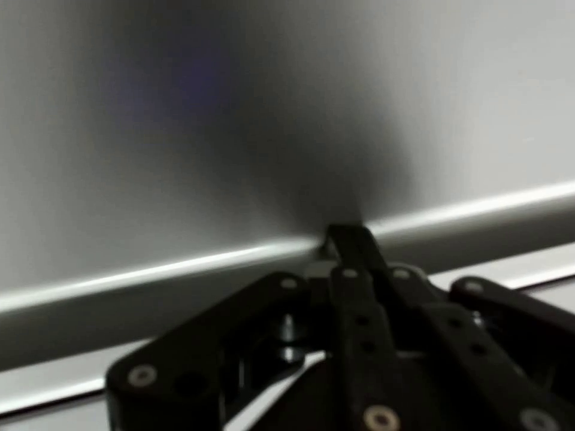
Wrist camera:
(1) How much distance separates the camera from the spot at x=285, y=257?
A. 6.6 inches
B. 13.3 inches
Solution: A.
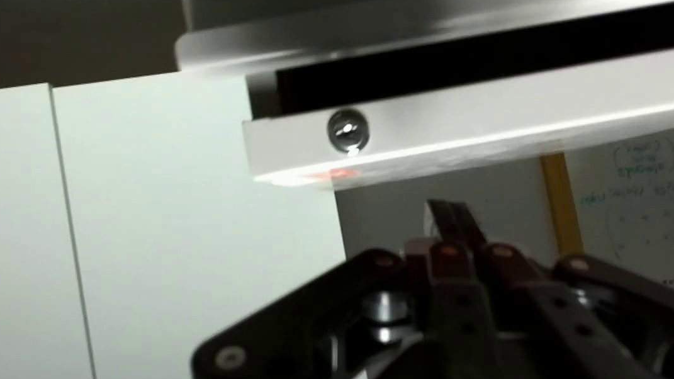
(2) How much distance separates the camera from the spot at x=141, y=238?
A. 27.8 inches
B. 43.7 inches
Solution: A.
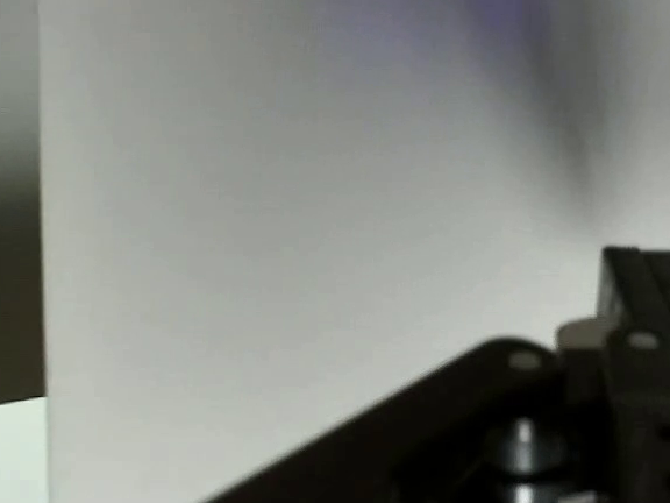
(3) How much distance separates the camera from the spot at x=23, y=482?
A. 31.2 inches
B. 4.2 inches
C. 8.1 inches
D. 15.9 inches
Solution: A.
